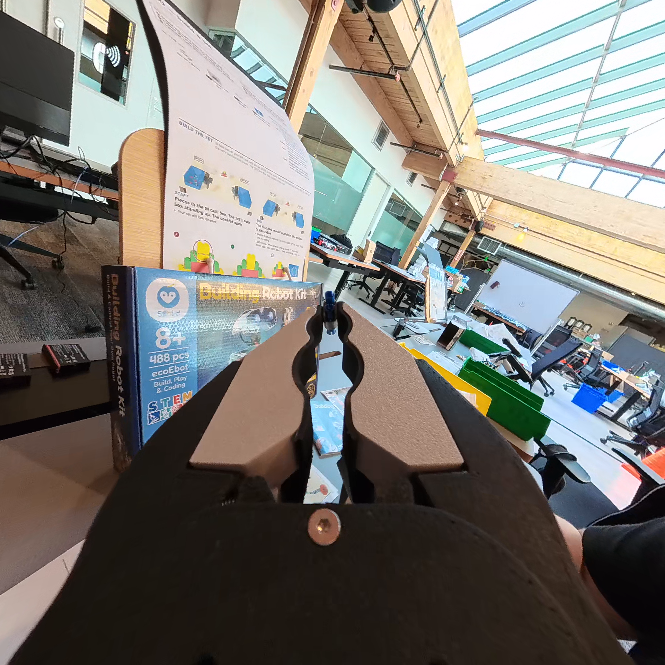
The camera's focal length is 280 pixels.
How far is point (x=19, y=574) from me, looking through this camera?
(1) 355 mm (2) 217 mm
(2)
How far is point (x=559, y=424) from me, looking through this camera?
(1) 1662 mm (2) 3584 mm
(2)
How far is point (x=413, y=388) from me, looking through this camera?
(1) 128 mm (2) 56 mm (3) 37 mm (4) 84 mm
(4)
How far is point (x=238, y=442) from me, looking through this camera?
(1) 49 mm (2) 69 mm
(2)
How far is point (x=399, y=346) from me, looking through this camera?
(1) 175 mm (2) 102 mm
(2)
